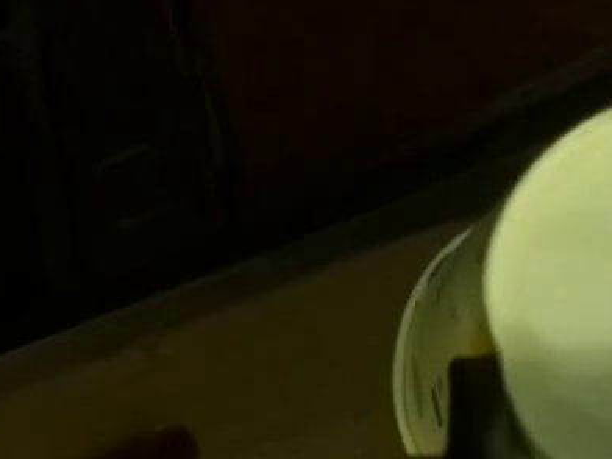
depth at the point at [375, 99]: 290 mm
camera depth of the point at [361, 342]: 298 mm
direct distance the point at [280, 373]–the point at [544, 341]: 160 mm
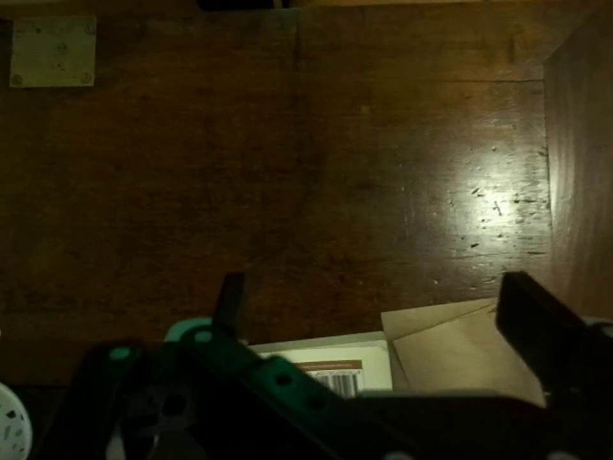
depth at the point at [179, 64]: 413 mm
camera depth of the point at [177, 78]: 412 mm
direct distance the point at [550, 237]–the point at [179, 64]: 352 mm
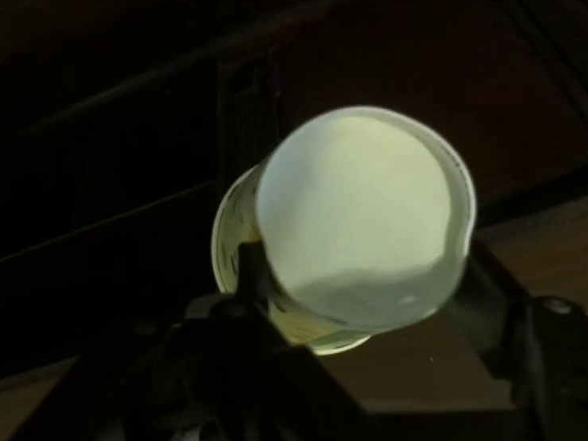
depth at the point at [534, 45]: 336 mm
camera depth of the point at [256, 83]: 428 mm
direct distance the point at [436, 139]–the point at [562, 384]: 79 mm
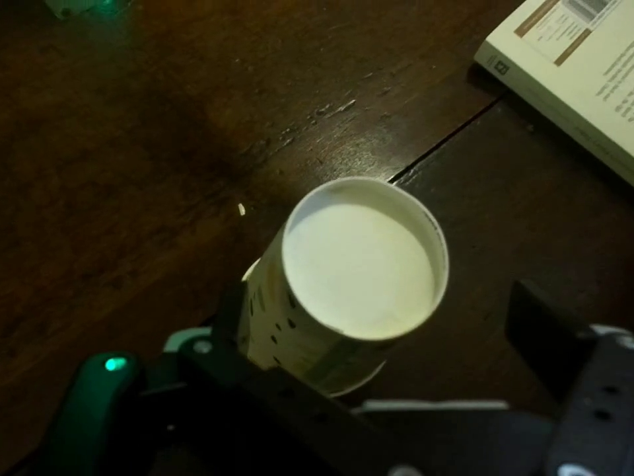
depth at the point at [121, 105]: 321 mm
camera depth of the point at [20, 332]: 248 mm
direct distance the point at [491, 170]–the point at [20, 332]: 299 mm
